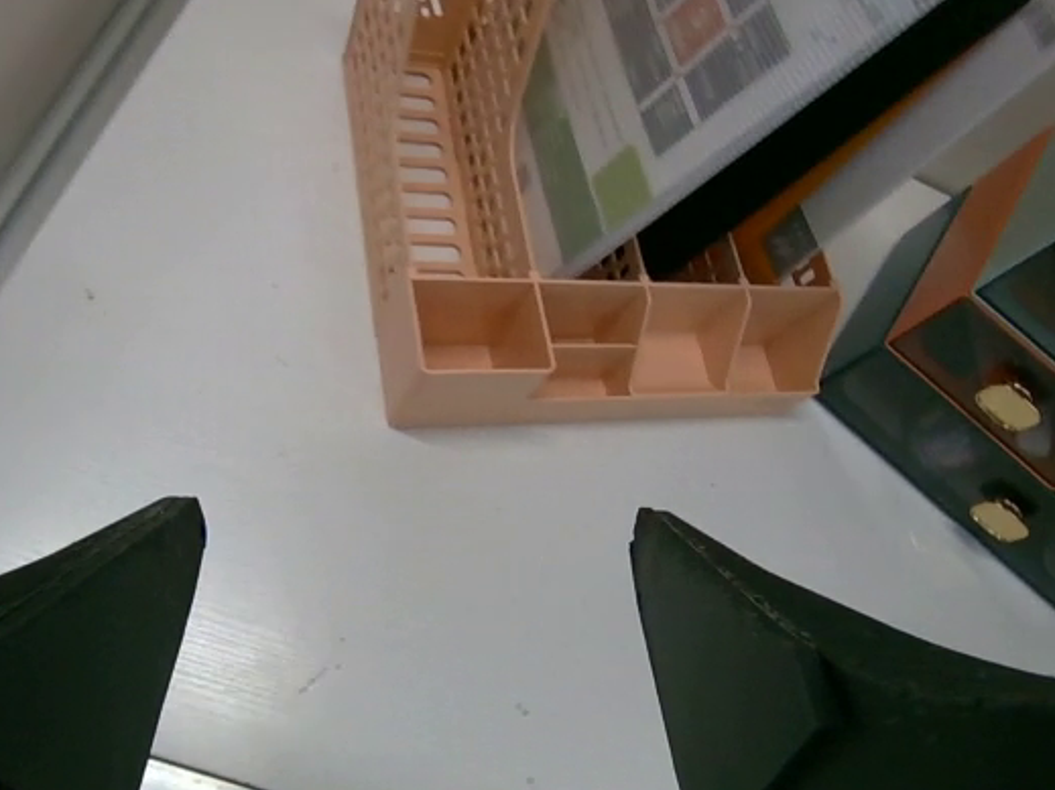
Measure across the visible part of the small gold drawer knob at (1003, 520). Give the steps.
Physical span ~ 4.1 cm
Edge pixels: (984, 502), (1022, 539)
Apparent span = sqrt((1022 - 984)**2 + (539 - 502)**2) = 53 px
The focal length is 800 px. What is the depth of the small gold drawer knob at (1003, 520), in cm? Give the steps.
Depth = focal length * physical span / apparent span = 800 * 4.1 / 53 = 61.9 cm
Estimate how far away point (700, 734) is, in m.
0.110
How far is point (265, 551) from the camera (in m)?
0.478
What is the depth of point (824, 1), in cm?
37.8
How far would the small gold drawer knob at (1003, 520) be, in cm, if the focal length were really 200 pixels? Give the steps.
Depth = focal length * physical span / apparent span = 200 * 4.1 / 53 = 15.5 cm
